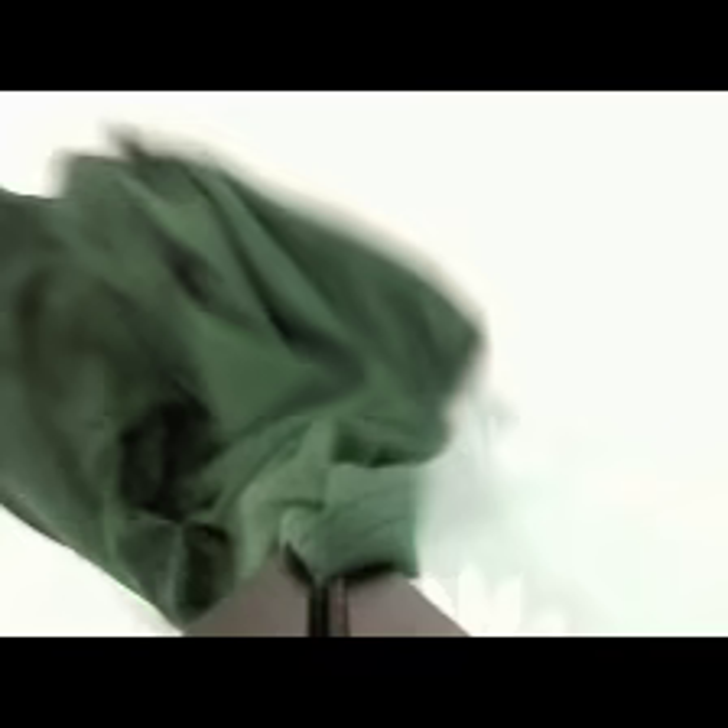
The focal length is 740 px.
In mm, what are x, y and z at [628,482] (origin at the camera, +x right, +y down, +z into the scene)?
(119, 30, 284)

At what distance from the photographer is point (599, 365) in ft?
0.940

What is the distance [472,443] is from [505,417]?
0.062ft

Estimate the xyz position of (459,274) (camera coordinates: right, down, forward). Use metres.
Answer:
(0.062, -0.056, 0.319)

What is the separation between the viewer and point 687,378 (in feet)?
0.876

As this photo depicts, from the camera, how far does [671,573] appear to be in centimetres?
28.2

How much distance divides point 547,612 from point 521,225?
0.160 meters

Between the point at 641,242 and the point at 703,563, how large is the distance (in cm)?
12.0

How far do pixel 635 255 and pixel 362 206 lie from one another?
0.127m

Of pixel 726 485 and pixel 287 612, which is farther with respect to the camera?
pixel 726 485

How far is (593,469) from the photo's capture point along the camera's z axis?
0.291 m

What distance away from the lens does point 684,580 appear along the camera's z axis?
28.0 centimetres

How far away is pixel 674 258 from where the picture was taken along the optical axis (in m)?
0.265

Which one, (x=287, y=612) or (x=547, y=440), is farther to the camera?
(x=547, y=440)

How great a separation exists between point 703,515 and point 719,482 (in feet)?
0.044

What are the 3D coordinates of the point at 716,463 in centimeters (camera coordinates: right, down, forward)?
(14.1, 2.1, 26.4)

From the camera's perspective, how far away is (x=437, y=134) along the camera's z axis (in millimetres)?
317

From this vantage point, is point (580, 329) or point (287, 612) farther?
point (580, 329)

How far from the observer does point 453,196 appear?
0.317m

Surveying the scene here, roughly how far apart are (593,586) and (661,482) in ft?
0.170

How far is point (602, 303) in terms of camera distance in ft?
0.928
